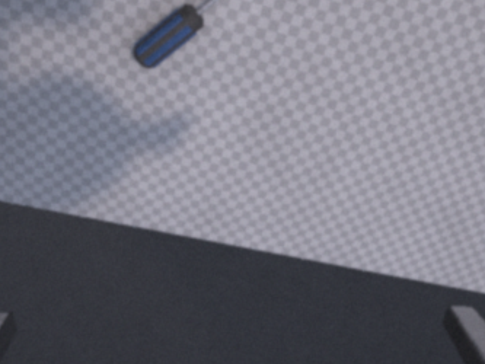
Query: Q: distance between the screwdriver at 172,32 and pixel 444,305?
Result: about 142.4 centimeters
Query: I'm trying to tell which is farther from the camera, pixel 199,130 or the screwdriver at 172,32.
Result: pixel 199,130
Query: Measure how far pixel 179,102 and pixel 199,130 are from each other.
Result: about 2.9 centimeters
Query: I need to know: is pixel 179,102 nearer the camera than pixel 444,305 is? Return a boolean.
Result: true
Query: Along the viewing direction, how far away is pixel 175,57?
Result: about 34.8 centimeters
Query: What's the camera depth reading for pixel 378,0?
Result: about 33.2 centimeters
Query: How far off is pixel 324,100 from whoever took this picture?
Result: about 37.0 centimeters
